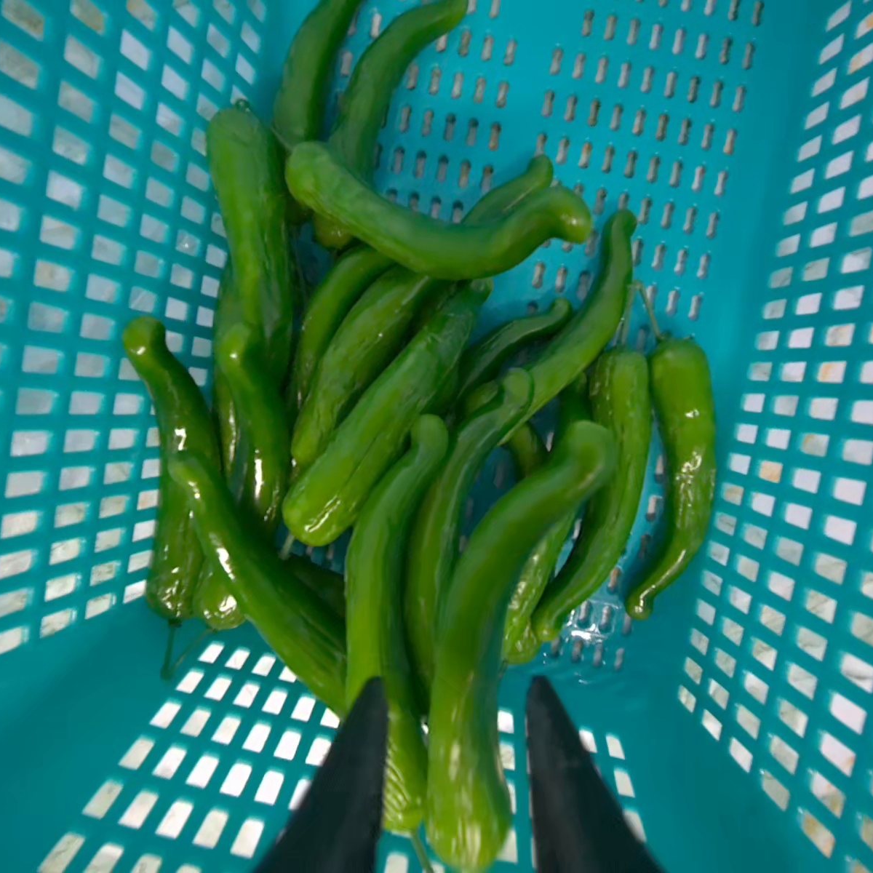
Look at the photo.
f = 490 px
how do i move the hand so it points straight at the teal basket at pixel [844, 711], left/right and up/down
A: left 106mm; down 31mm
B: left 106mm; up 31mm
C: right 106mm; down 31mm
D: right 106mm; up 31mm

C: right 106mm; down 31mm

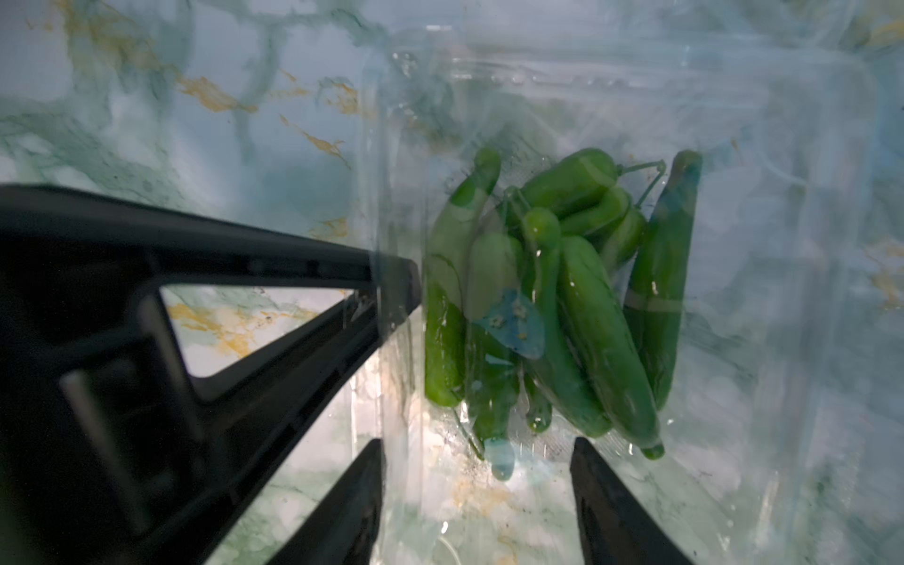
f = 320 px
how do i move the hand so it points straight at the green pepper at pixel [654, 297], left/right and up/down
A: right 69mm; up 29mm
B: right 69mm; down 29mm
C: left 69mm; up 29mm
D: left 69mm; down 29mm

A: right 69mm; up 29mm

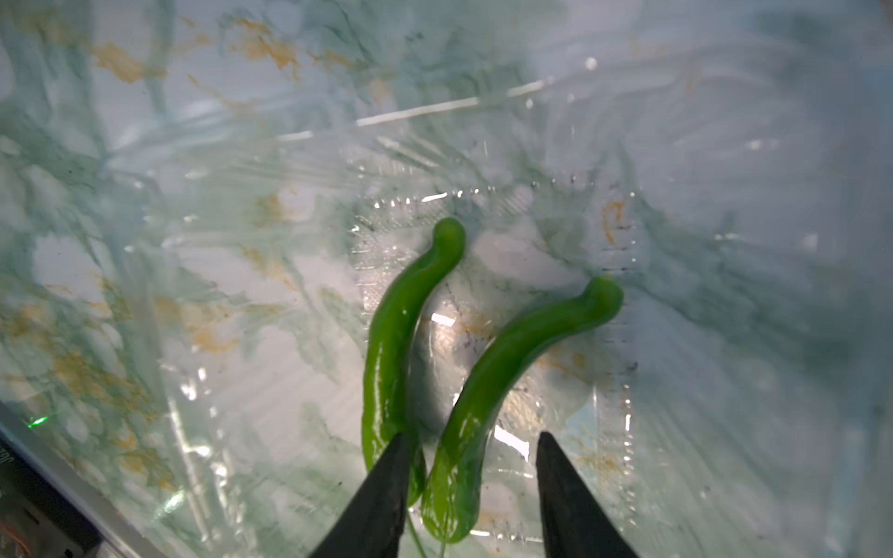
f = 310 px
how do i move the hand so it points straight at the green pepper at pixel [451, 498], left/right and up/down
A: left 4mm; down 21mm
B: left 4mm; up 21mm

A: left 4mm; down 21mm

